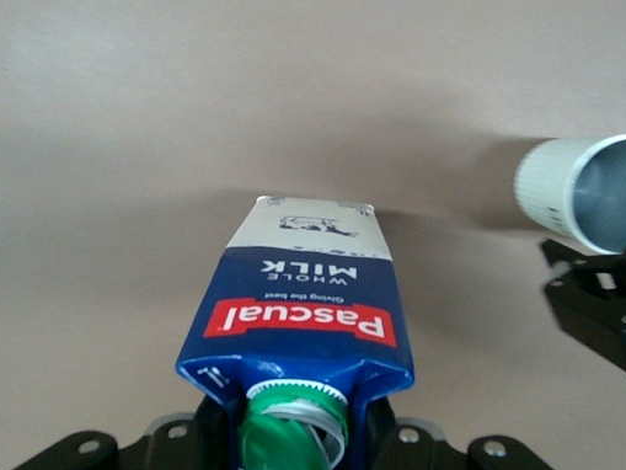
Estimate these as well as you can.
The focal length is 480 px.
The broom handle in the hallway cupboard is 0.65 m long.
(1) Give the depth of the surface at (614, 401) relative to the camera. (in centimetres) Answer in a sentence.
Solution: The surface at (614, 401) sits 44.4 cm from the camera.
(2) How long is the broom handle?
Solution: 0.65 m
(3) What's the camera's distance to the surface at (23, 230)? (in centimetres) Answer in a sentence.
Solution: Looking through the camera, the surface at (23, 230) is about 42.5 cm away.
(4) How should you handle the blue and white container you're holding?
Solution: Grip it gently to avoid crushing it
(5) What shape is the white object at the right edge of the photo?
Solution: Cylindrical, with an open round end
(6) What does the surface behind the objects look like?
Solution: Plain, smooth and beige
